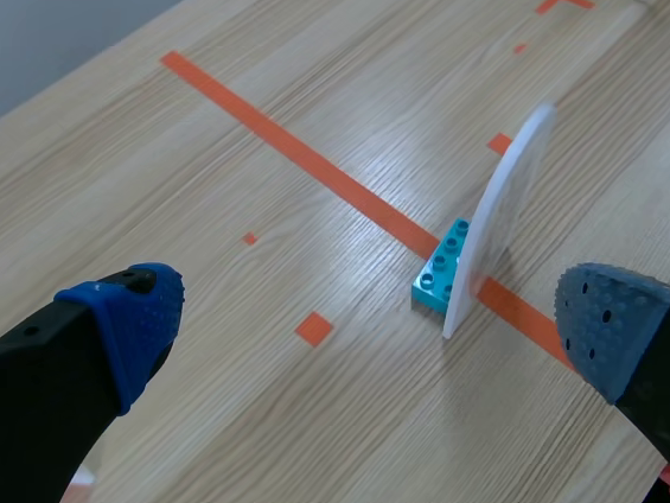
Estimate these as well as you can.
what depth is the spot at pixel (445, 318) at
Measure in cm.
Roughly 31.3cm from the viewpoint.
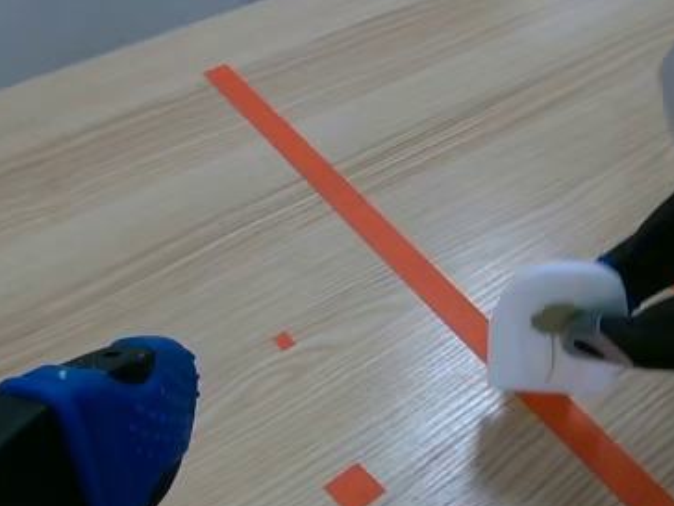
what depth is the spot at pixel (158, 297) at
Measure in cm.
Roughly 40.0cm from the viewpoint.
